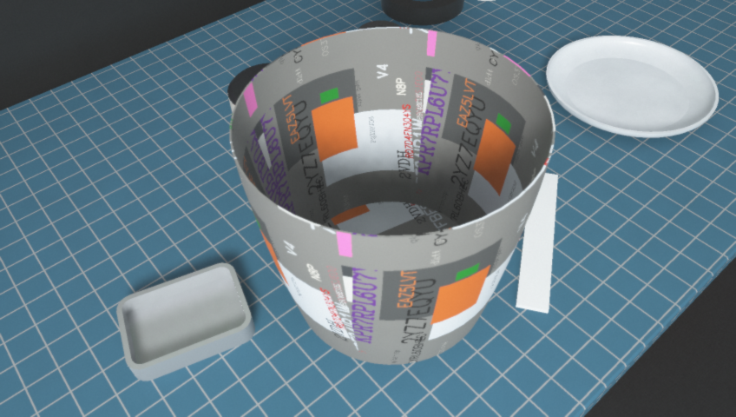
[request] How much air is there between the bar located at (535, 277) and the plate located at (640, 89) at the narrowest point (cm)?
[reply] 7.9 cm
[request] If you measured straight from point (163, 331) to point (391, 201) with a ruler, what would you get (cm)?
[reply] 22.9 cm
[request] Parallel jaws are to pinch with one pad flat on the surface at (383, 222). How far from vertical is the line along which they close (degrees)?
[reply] 0 degrees
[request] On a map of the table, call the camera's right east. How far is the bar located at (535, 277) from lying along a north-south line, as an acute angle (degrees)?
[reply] 17 degrees
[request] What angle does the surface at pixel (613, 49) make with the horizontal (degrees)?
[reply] 24 degrees
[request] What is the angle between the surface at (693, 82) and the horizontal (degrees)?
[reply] 24 degrees
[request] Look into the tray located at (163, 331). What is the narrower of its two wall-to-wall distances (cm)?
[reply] 6.3 cm
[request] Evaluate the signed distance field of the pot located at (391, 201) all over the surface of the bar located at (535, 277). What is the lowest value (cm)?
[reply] 2.4 cm
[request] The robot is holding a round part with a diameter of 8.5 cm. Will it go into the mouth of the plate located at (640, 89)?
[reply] yes
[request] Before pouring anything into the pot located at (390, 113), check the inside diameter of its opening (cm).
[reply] 20.1 cm
